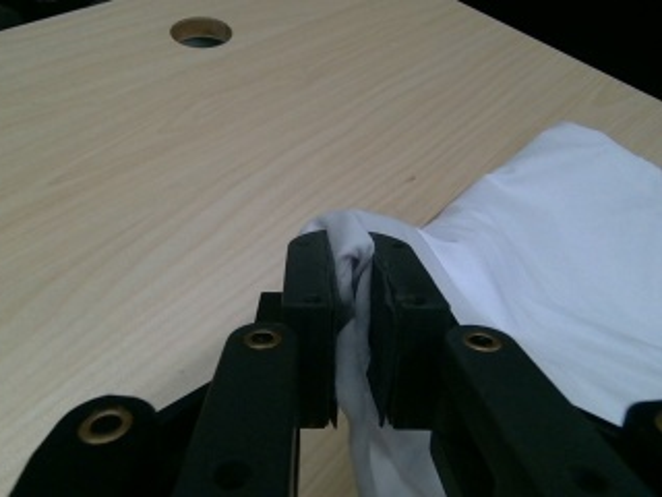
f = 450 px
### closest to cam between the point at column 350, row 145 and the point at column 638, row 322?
The point at column 638, row 322.

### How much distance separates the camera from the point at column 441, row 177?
29.3 cm.

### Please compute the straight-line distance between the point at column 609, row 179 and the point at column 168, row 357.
28.7 cm.

